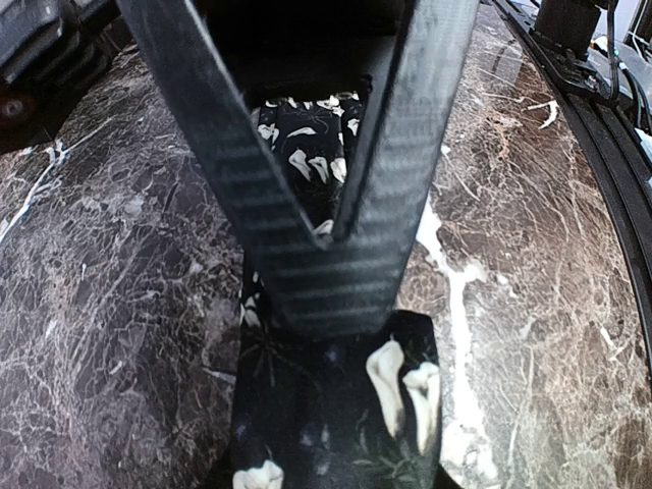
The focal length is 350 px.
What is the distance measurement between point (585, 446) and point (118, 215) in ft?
0.719

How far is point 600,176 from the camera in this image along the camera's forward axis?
16.4 cm

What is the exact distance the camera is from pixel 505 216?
0.145 metres

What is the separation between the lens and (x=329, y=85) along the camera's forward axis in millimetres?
92

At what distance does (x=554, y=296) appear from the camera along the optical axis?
0.396ft

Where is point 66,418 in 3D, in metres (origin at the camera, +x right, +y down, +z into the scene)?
(-0.092, 0.063, 0.094)

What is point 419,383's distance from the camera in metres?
0.061

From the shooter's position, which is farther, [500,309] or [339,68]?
[500,309]

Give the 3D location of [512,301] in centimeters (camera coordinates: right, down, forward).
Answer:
(7.7, 2.1, 12.1)

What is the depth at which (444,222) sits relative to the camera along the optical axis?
0.143 m

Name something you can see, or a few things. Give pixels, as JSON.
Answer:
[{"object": "tie", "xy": [336, 409]}]

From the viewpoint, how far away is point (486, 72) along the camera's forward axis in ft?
0.746

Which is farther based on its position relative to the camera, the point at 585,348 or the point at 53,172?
the point at 53,172

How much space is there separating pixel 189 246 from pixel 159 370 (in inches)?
2.05

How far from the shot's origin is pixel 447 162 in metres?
0.164

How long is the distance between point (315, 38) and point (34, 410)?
0.542ft

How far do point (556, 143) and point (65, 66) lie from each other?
0.821 feet

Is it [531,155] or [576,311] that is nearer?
[576,311]
